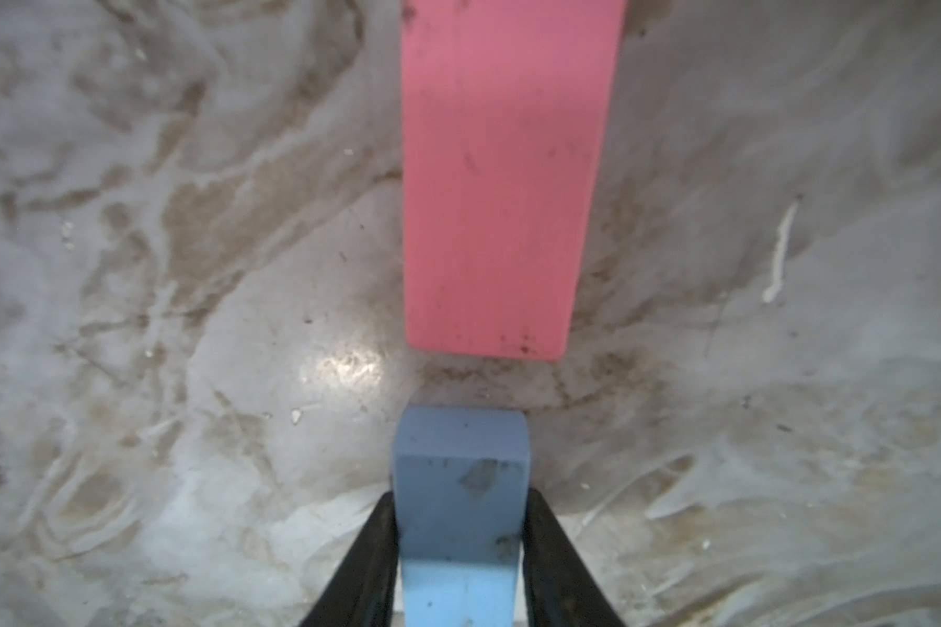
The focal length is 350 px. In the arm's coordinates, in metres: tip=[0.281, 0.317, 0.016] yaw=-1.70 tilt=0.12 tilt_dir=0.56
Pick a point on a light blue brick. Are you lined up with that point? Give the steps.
Light blue brick: pixel (461, 489)
Spot straight below the gripper: (464, 511)
Offset right in the image ~ 0.000 m
Offset up in the image ~ 0.020 m
Image right, in the arm's axes = (cos(yaw), sin(yaw)) = (cos(-1.70), sin(-1.70)) = (-0.129, -0.992)
Image up, in the arm's axes = (-sin(yaw), cos(yaw)) = (0.992, -0.129)
Move = offset right * image right + offset up * image up = 0.000 * (-0.129, -0.992) + 0.020 * (0.992, -0.129) = (0.020, -0.003) m
Goal = tip + move = (0.281, 0.317) + (0.020, -0.003) = (0.301, 0.314) m
Length of the move = sqrt(0.020**2 + (-0.003)**2) = 0.02022 m
Lined up (within 0.02 m)? 0.02022 >= 0.02, so no
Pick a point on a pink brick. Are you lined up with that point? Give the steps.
Pink brick: pixel (502, 179)
Spot straight below the gripper: (464, 511)
Offset right in the image ~ 0.007 m
Offset up in the image ~ 0.080 m
Image right, in the arm's axes = (cos(yaw), sin(yaw)) = (cos(-1.70), sin(-1.70)) = (-0.129, -0.992)
Image up, in the arm's axes = (-sin(yaw), cos(yaw)) = (0.992, -0.129)
Move = offset right * image right + offset up * image up = 0.007 * (-0.129, -0.992) + 0.080 * (0.992, -0.129) = (0.078, -0.017) m
Goal = tip + move = (0.281, 0.317) + (0.078, -0.017) = (0.359, 0.300) m
Length of the move = sqrt(0.078**2 + (-0.017)**2) = 0.080 m
Lined up (within 0.02 m)? 0.080 >= 0.02, so no
